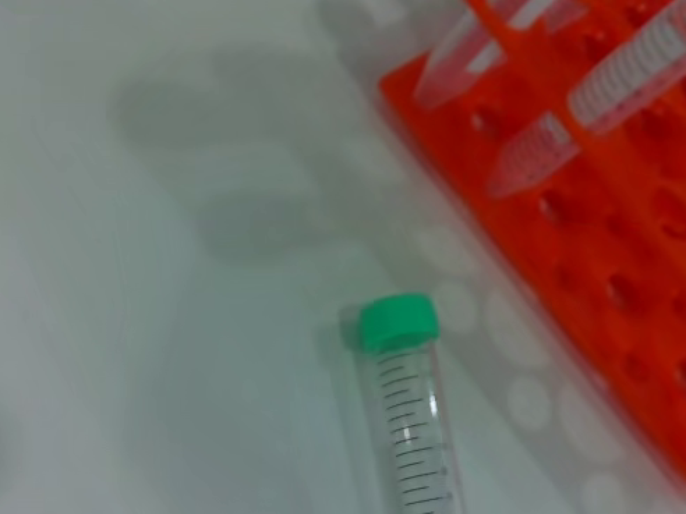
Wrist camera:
(1) How much distance separates the camera from point <96, 315> in millimeters? Leave out the unit.
Solution: 202
(2) How much distance separates the camera from the rack @ <681, 261> in millimeters? Leave out the unit.
Solution: 225
(3) How much distance separates the camera from the test tube @ <412, 475> in millimeters? Leave out the unit.
Solution: 211
(4) How much distance separates the camera from point <292, 400> in millimeters? Leave out the unit.
Solution: 217
(5) How much distance separates the camera from point <46, 2> in millimeters? Leave out the unit.
Solution: 231
(6) How much distance separates the camera from point <636, 148> in millimeters? Leave out the unit.
Solution: 243
(7) Give the depth of point <70, 106> relative to the camera. In millimeters, please. Leave out the unit.
Solution: 222
